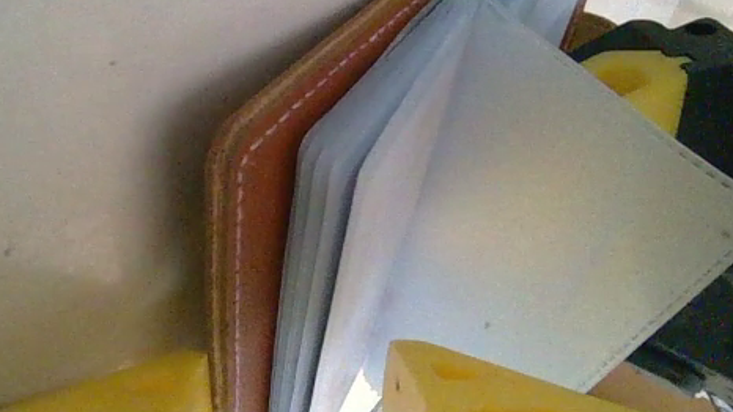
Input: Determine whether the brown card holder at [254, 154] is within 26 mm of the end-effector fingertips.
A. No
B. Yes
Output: A. No
